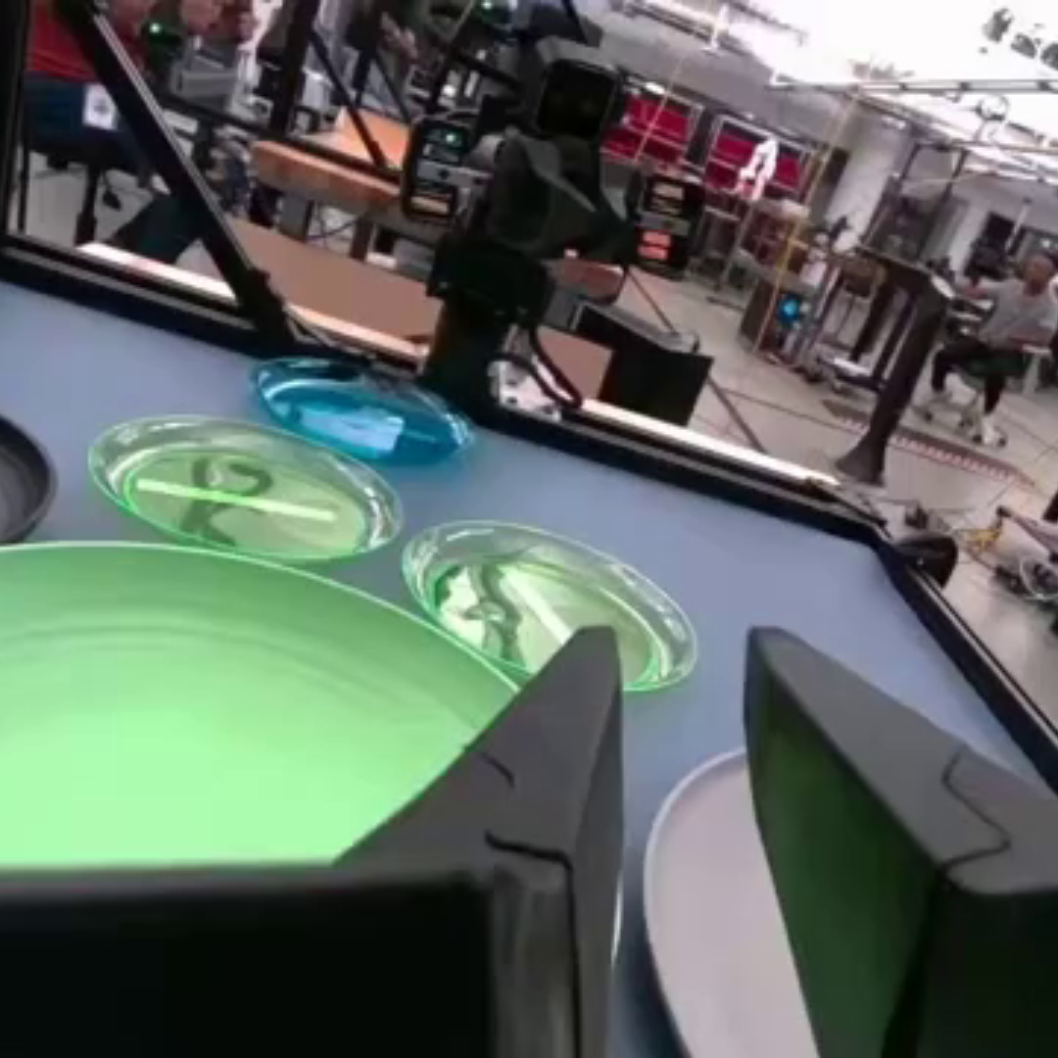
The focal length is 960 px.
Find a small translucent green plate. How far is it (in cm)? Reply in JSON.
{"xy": [245, 489], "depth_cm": 51.2}
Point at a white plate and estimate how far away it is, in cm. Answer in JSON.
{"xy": [715, 924], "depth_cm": 31.8}
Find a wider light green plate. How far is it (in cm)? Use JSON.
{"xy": [42, 703], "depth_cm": 32.2}
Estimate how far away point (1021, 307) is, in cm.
476.4
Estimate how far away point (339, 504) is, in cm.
53.7
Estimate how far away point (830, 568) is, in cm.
75.2
